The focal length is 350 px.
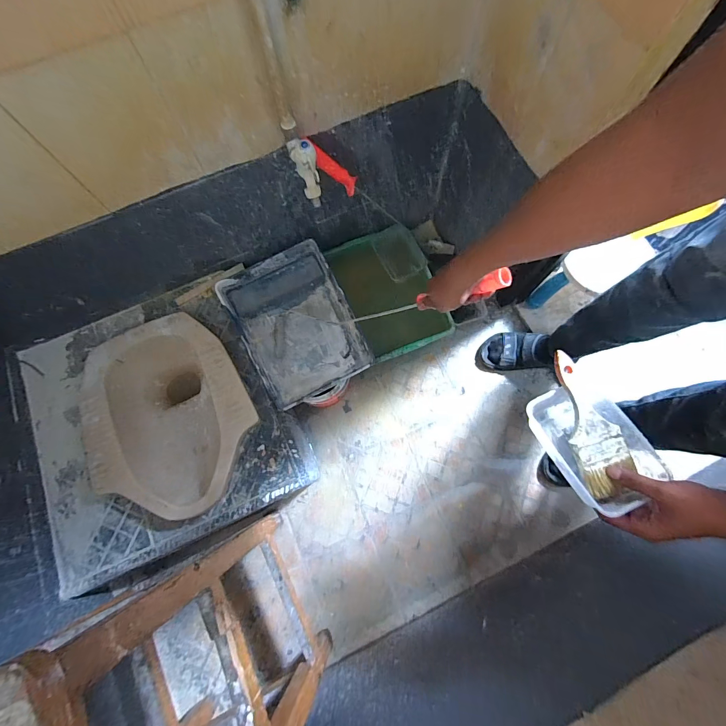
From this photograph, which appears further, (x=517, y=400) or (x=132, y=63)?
(x=517, y=400)

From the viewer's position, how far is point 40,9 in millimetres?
409

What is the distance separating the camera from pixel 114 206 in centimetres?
66.1

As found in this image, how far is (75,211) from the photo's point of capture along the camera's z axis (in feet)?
2.093

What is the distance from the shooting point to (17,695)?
10.16 inches

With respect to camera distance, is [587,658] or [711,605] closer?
[711,605]

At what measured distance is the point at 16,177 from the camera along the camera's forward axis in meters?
0.556

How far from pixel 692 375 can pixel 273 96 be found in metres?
1.409

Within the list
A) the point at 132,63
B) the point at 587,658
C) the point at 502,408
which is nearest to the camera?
the point at 132,63

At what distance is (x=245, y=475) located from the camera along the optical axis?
826mm

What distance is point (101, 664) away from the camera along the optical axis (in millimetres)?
330

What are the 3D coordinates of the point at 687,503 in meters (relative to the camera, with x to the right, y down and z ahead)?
(0.382, 0.165, 0.407)

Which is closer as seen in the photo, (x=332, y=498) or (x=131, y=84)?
(x=131, y=84)

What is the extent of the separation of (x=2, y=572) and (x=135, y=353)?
1.613 ft

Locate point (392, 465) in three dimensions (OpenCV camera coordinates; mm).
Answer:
(86, 299, 1011)

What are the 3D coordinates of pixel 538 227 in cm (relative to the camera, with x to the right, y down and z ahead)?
(18.4, -14.2, 36.2)

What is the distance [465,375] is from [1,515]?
1160 millimetres

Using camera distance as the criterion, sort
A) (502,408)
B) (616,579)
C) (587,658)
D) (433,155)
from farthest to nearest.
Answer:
(502,408) → (433,155) → (616,579) → (587,658)

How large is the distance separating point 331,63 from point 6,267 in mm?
728

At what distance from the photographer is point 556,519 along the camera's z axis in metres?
0.942

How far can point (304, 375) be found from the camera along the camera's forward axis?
887mm

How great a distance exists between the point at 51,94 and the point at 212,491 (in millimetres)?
730

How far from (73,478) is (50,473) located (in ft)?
0.185
